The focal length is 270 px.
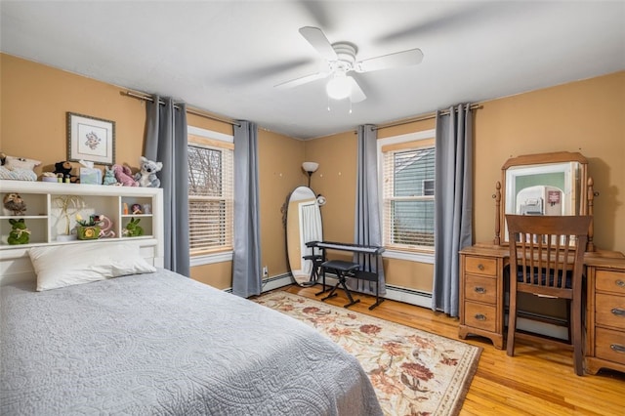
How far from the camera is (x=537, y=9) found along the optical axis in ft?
5.02

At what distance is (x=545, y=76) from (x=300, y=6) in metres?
2.23

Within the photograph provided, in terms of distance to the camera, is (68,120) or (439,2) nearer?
(439,2)

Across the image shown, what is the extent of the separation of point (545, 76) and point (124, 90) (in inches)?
150

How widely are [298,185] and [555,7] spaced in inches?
133

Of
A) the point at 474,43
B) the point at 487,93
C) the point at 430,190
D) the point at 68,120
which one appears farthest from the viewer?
the point at 430,190

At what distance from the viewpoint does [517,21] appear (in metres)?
1.63

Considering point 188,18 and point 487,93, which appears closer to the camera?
point 188,18

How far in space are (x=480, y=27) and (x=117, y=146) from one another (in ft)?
10.1

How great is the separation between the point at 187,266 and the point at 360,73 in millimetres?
2561

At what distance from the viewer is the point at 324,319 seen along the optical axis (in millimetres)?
2918

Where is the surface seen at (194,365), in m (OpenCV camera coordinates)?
(-0.39, 0.52, 0.89)

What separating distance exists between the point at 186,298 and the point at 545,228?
2.57 metres

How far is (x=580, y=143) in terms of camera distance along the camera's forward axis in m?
2.43

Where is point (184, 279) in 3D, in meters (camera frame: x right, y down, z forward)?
(-0.92, 0.52, 1.95)

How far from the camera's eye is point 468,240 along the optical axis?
115 inches

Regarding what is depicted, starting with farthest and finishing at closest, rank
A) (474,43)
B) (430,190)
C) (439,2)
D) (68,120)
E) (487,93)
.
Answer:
(430,190) → (487,93) → (68,120) → (474,43) → (439,2)

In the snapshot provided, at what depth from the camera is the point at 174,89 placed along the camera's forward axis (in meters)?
2.61

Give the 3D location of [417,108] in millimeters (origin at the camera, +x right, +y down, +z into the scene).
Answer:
(1208, -1140, 3117)

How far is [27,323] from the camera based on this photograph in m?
1.20

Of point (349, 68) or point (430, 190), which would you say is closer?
point (349, 68)

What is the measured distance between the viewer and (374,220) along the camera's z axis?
12.0 ft

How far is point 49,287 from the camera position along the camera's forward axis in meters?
1.69
